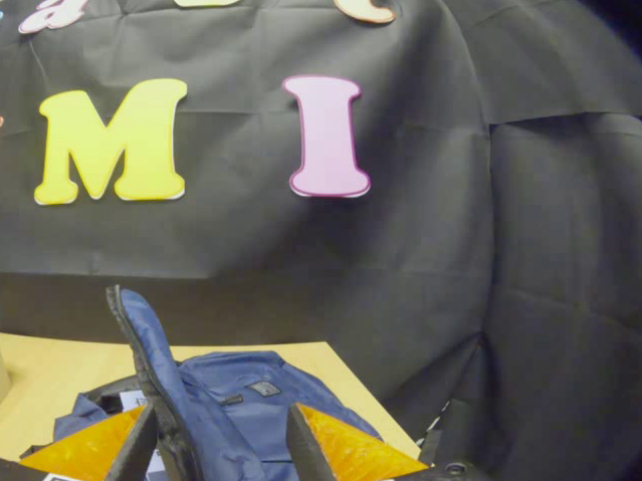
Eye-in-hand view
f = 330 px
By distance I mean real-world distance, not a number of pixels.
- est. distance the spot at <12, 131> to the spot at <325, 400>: 90.7 cm
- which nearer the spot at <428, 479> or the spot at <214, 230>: the spot at <428, 479>
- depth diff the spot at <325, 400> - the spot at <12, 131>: -7.2 cm
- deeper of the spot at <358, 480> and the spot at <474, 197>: the spot at <474, 197>
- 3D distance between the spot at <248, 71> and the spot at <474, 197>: 58.4 cm
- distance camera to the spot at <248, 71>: 64.1 cm
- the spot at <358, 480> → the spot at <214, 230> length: 60.5 cm
